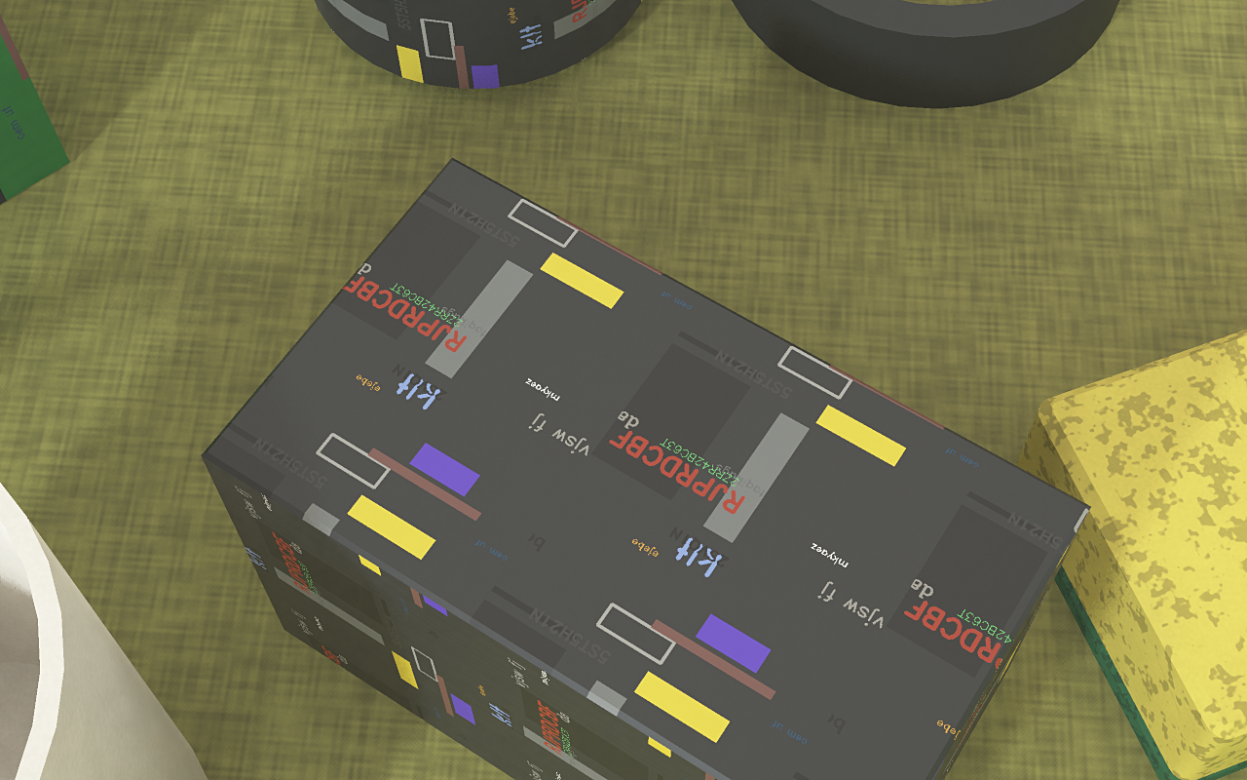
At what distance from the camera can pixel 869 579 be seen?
26.6 cm

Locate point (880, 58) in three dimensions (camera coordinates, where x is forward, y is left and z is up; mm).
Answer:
(386, -54, 69)

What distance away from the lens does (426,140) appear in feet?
1.297

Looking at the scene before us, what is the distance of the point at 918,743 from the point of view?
0.835 feet

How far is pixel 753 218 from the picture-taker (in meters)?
0.385

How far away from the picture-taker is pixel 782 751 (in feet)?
0.834

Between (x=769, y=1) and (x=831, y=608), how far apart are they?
0.567 feet

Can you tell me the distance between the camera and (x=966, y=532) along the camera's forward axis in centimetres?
27.0

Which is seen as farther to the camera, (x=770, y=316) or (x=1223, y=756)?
(x=770, y=316)

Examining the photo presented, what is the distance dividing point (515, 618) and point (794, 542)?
0.042 m

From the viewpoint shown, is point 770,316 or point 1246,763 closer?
point 1246,763

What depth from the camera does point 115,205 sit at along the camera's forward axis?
0.388 metres

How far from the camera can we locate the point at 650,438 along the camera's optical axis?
0.277 metres

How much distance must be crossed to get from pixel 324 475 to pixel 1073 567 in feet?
0.460

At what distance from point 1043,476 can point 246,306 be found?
0.531 feet

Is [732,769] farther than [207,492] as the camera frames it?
No

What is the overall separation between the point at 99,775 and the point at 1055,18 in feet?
0.799

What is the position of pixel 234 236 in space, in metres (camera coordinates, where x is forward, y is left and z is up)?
(0.384, 0.081, 0.032)

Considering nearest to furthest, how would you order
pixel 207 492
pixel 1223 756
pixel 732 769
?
pixel 732 769
pixel 1223 756
pixel 207 492

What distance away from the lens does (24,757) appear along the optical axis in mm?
228

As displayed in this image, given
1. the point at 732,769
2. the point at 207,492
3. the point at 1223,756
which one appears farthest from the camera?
the point at 207,492

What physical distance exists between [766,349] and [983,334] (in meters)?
0.100

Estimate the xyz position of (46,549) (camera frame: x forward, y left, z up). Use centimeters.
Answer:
(24.7, 7.7, -2.1)
